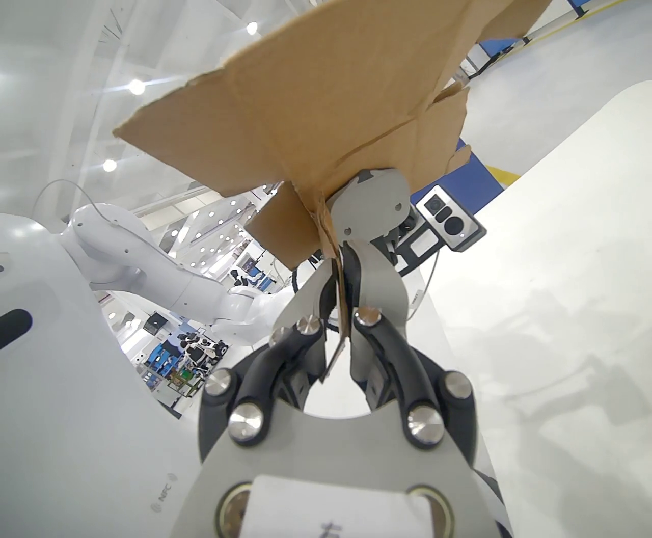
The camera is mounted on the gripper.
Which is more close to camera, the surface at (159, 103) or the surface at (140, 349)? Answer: The surface at (159, 103).
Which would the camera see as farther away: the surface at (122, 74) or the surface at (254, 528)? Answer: The surface at (122, 74).
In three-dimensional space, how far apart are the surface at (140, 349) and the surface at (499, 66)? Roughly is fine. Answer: About 8837 mm.
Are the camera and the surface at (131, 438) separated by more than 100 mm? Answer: Yes.
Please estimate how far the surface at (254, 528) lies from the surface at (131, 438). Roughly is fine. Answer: About 335 mm.
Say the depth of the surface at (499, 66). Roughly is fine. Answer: About 4213 mm.
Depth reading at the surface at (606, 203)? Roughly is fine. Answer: About 345 mm.
